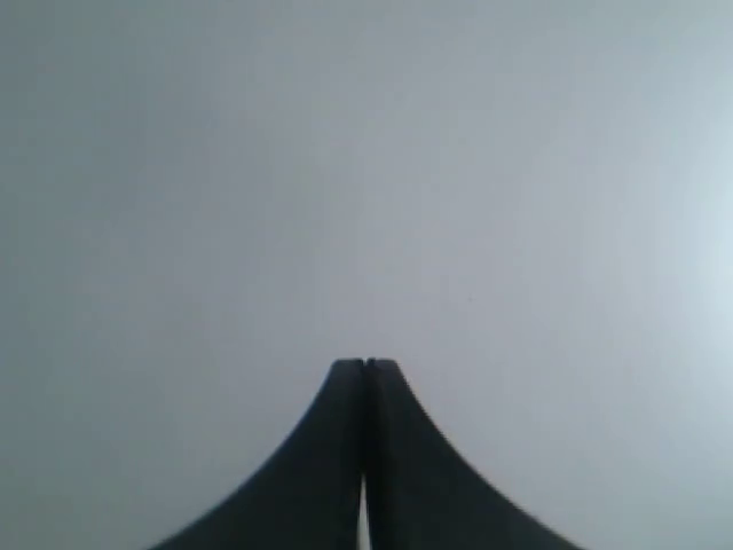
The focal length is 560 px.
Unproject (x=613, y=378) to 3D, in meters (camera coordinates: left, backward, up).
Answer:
(-0.310, -0.708, -0.161)

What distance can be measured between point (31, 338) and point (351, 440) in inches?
24.18

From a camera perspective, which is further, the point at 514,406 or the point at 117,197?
the point at 514,406

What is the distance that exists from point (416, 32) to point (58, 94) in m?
0.381

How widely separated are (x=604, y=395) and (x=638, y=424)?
6.2 cm

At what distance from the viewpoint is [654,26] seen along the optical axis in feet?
2.206

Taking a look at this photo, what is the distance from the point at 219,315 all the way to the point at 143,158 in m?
0.189

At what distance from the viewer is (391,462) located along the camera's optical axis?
7.8cm

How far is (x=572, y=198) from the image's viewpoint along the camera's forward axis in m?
0.679

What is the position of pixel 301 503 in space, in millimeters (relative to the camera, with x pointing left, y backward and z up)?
(7, -66, -30)

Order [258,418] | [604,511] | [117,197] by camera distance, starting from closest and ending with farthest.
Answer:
[117,197], [258,418], [604,511]

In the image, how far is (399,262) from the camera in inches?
26.16

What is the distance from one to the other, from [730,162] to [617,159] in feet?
0.503

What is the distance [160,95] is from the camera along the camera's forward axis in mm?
600

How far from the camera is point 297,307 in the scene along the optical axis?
656 millimetres

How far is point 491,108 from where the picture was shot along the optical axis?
656 mm

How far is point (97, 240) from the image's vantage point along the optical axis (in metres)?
0.603

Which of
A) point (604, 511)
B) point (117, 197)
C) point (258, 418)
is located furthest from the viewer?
point (604, 511)

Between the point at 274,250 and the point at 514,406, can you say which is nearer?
the point at 274,250

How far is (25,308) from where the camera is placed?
58.8cm

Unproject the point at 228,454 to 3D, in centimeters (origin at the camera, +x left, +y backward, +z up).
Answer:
(15.7, -65.3, -23.6)

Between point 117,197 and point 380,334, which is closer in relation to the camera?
point 117,197

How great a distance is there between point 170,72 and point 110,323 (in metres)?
0.275
